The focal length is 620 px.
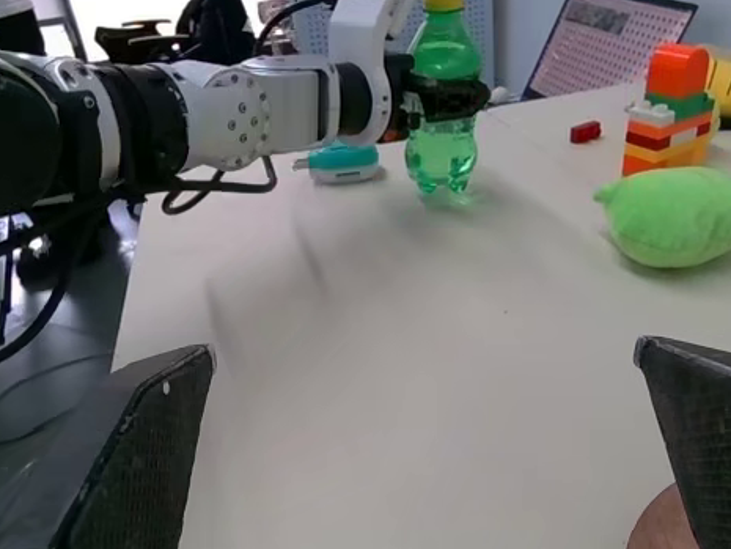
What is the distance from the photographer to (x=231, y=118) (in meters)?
0.362

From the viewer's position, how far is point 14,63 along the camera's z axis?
0.891 ft

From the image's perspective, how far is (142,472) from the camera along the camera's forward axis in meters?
0.072

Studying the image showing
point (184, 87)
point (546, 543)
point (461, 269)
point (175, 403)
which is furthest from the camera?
point (461, 269)

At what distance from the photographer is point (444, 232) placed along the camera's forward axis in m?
0.488

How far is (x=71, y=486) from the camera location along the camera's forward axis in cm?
6.0

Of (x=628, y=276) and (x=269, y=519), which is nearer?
(x=269, y=519)

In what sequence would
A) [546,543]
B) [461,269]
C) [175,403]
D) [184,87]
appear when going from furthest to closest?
[461,269] > [184,87] > [546,543] > [175,403]

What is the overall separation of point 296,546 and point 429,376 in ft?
0.399

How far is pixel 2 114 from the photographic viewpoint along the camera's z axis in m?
0.251

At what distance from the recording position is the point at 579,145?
613mm

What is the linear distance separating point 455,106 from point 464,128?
23 millimetres

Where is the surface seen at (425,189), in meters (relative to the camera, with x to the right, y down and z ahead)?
(0.052, -0.073, 0.534)

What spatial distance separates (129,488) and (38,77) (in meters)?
0.269

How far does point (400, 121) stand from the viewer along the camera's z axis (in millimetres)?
486

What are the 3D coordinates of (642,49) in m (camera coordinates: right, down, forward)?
(0.401, -0.325, 0.898)

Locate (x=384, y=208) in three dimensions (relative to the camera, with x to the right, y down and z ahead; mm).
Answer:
(17, -57, 538)

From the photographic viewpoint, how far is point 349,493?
0.907ft

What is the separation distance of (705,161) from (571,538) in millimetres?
419

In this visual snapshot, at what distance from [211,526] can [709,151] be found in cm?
52.6

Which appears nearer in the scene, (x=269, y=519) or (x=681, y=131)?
(x=269, y=519)

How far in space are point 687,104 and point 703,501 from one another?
47.5 centimetres

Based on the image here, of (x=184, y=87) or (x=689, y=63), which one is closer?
(x=184, y=87)
